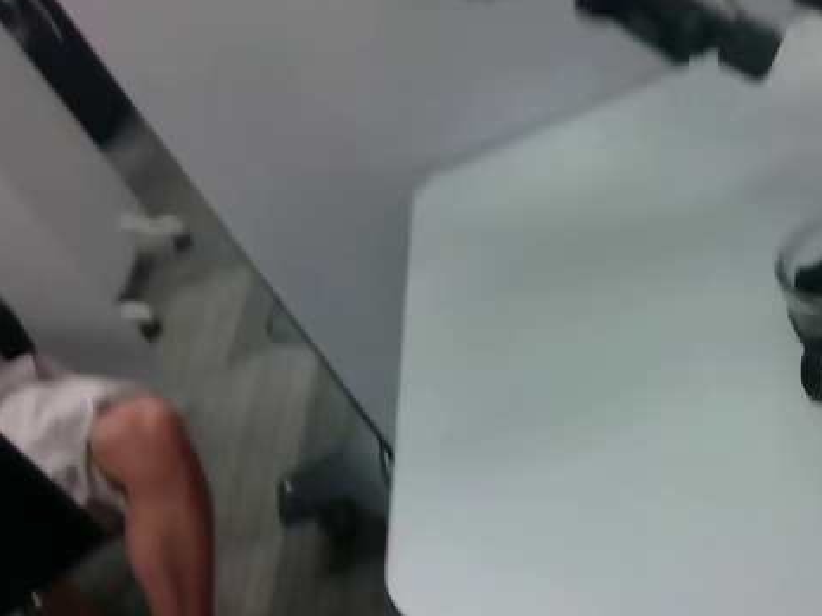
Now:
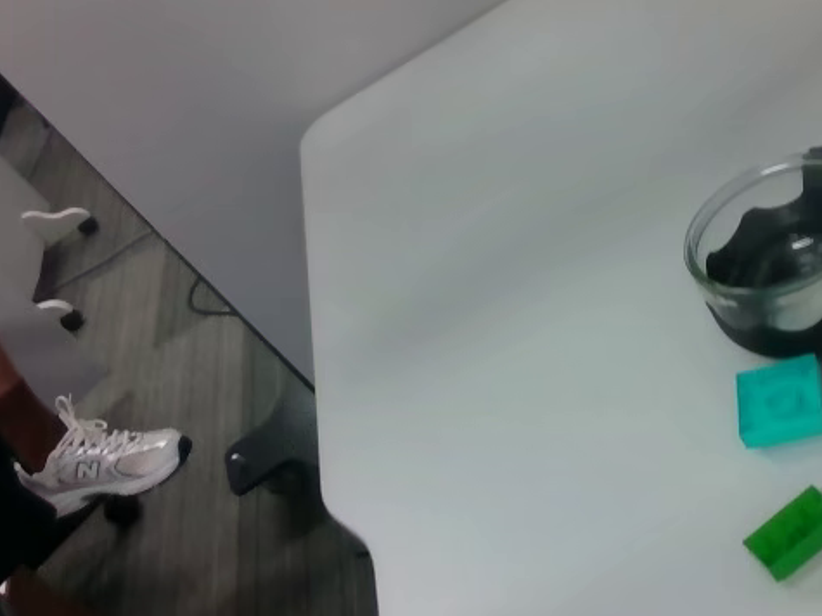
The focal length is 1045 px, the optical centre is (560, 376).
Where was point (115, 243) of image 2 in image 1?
[204, 260]
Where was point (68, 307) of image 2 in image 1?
[149, 312]
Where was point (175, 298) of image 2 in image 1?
[254, 321]
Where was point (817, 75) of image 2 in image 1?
out of view
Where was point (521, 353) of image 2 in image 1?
[623, 455]
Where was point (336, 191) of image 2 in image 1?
[441, 246]
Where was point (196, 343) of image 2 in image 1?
[267, 366]
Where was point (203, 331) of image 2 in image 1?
[276, 357]
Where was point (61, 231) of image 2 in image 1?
[155, 237]
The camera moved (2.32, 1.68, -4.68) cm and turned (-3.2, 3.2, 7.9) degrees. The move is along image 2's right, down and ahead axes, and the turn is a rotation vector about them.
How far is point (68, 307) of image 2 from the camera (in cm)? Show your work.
In image 1: (149, 312)
Lens distortion: small
Without the rotation = (149, 312) rotated by (3.2, -3.2, -7.9) degrees = (69, 314)
Parallax in y = 314 − 307 = 7 px, too small to triangulate
Estimated depth ≈ 237.8 cm
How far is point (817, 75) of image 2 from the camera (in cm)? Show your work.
In image 1: out of view, so can't triangulate
Estimated depth ≈ 51.9 cm
